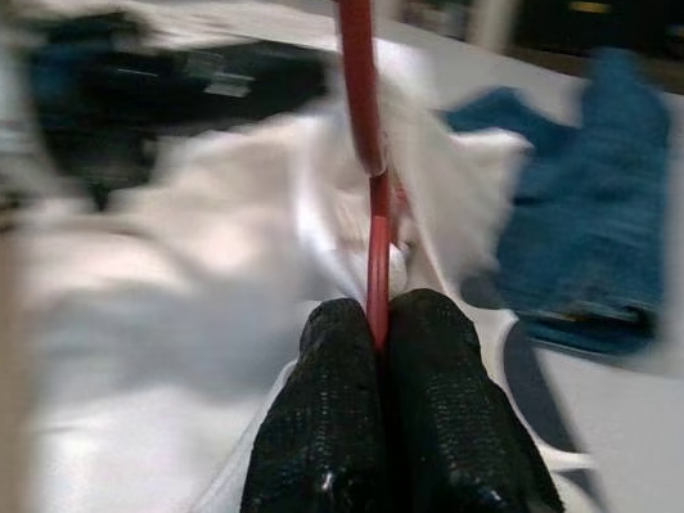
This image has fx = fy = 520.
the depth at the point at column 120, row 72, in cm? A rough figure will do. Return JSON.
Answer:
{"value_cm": 17}
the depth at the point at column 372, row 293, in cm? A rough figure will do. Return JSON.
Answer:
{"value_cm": 9}
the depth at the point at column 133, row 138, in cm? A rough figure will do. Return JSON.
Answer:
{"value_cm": 19}
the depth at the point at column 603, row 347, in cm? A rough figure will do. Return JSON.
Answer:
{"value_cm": 25}
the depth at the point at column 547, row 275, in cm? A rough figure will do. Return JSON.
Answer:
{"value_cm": 29}
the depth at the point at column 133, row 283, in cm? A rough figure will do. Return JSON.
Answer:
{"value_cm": 22}
